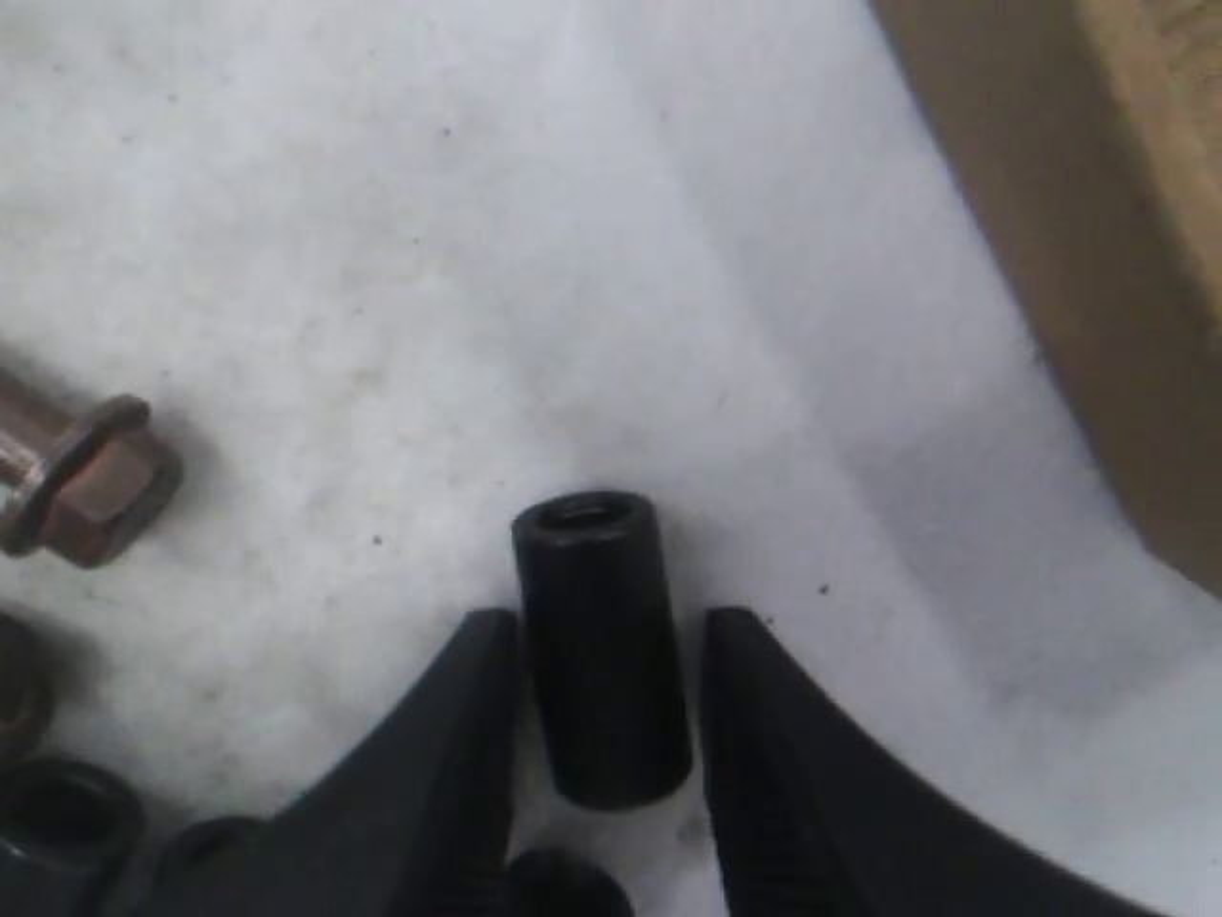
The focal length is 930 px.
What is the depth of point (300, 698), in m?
0.119
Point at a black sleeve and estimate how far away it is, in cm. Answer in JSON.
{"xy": [594, 595], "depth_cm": 10.5}
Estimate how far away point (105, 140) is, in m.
0.104
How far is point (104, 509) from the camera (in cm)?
9.8
